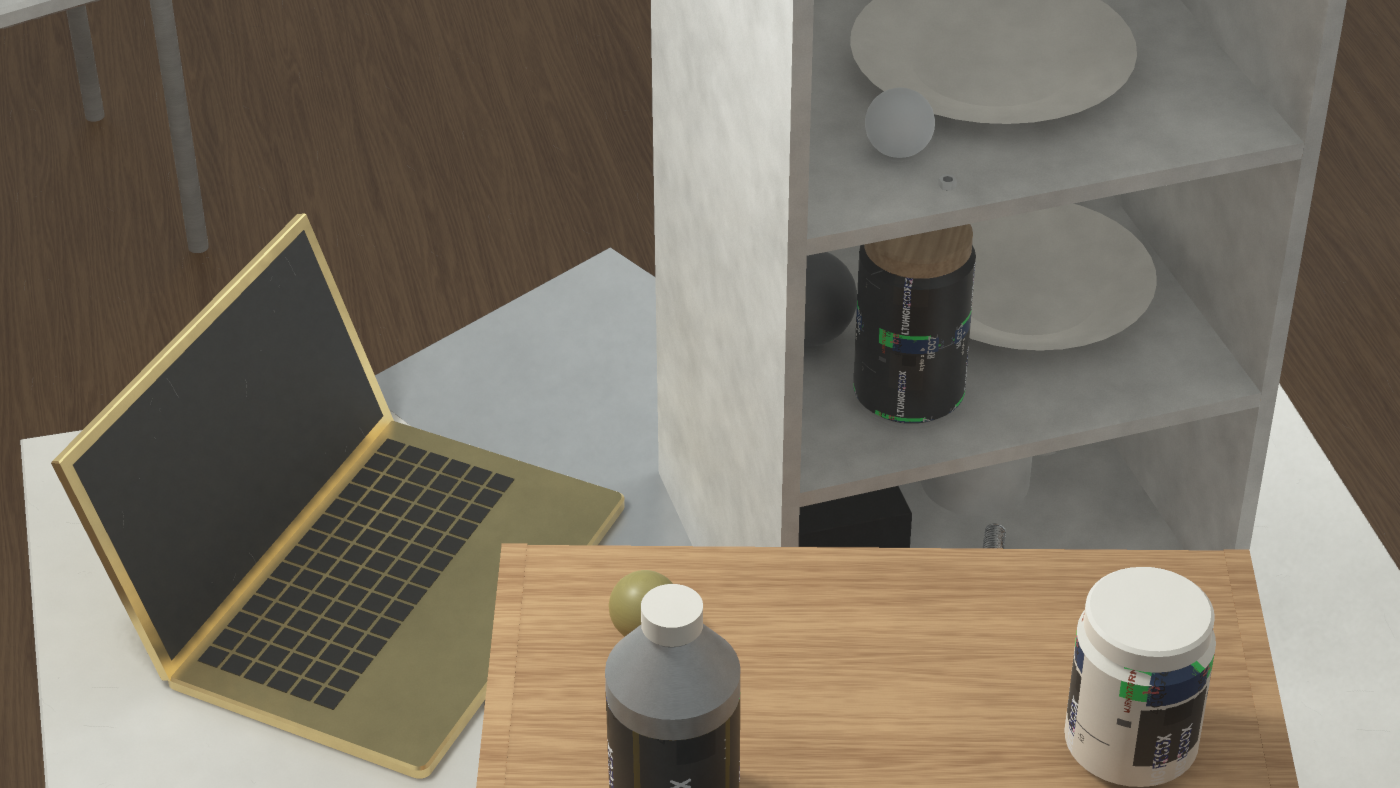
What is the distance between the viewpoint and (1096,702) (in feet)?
4.459

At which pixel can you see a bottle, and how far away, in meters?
(673,699), 1.290 meters

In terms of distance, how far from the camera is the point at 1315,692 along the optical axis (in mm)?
1867

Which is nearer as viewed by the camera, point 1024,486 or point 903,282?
point 903,282

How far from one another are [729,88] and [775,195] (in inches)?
3.54

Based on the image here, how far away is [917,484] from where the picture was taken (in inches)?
79.36

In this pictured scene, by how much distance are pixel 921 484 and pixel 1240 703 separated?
0.600 metres

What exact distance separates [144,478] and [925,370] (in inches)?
21.43

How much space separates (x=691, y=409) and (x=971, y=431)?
23.4 centimetres

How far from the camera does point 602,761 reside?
1.406m

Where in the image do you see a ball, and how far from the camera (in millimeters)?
[899, 122], 1612 millimeters

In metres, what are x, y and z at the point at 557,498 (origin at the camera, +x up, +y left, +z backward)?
(-0.078, 0.107, -2.005)

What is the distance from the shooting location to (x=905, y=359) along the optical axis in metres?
1.718

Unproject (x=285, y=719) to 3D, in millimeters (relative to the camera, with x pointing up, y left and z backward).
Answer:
(-223, 284, -1833)

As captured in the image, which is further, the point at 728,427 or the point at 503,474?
the point at 503,474

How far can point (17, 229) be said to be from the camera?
3.727 m

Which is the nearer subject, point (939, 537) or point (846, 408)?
point (846, 408)

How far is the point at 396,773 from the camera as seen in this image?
1.811m

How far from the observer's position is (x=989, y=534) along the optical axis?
76.62 inches
